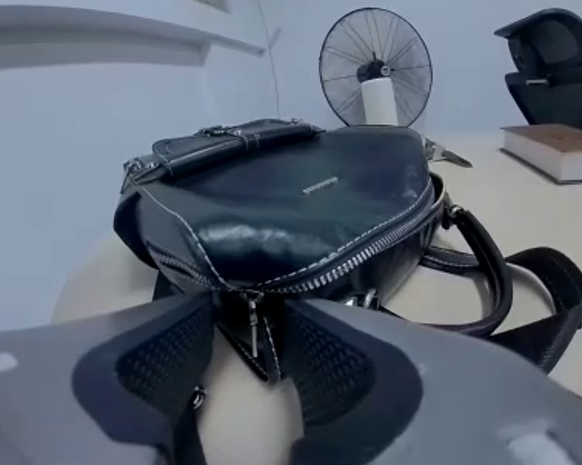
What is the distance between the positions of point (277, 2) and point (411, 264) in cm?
201.2

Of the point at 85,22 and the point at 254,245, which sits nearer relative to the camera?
the point at 254,245

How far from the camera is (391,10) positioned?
1052 millimetres

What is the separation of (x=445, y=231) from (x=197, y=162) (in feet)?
0.81

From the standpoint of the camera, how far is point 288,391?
11.7cm

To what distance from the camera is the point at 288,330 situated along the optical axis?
109mm

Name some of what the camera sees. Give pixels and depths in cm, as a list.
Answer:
- standing fan (374, 71): 112.9 cm

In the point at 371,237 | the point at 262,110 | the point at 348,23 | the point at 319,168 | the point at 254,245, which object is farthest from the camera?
the point at 262,110

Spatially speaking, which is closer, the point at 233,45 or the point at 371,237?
the point at 371,237

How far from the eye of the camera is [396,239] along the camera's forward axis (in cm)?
12.1

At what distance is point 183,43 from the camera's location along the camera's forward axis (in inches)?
35.57

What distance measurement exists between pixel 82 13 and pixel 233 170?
37.58 inches

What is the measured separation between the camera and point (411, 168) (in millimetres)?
171

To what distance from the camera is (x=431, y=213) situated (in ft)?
0.49

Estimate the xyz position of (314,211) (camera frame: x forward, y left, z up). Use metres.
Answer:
(0.128, -0.013, 0.011)

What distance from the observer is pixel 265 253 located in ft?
0.28

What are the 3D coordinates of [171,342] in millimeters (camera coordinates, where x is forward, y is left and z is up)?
(77, 42, -42)

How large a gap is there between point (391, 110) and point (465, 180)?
19.5 centimetres
